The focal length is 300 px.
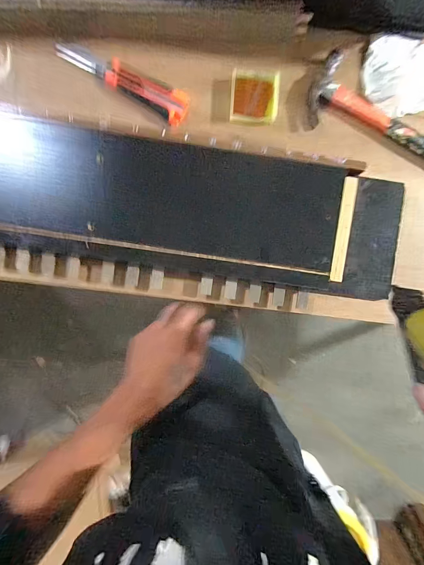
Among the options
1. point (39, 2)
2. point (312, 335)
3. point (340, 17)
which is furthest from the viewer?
point (312, 335)

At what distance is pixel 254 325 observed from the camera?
4.623 ft

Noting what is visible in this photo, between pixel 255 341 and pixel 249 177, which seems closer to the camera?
pixel 249 177

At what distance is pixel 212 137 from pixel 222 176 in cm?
5.4

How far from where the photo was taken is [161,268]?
1.487 ft

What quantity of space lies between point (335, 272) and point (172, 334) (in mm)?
251

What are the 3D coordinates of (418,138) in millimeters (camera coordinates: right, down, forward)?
(304, -212, 447)

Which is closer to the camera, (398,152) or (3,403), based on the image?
(398,152)

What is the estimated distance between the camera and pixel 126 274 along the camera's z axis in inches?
17.92

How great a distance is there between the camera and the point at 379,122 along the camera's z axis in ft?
1.47

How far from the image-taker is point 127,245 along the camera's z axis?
43.5cm

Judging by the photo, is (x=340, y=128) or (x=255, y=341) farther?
(x=255, y=341)

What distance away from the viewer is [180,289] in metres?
0.47

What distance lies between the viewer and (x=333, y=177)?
1.429ft

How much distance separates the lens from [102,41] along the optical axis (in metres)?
0.44

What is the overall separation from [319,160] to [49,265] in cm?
42.6

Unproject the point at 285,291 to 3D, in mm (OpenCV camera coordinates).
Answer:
(111, 13, 459)

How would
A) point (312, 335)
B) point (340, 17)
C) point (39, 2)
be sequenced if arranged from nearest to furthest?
point (39, 2) < point (340, 17) < point (312, 335)

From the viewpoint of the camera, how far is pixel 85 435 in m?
0.32

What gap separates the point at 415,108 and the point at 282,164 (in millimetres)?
232

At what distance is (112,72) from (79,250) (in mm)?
264

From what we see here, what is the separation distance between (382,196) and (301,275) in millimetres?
168

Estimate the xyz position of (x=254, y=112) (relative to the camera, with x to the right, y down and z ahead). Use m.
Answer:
(0.065, -0.256, 0.457)
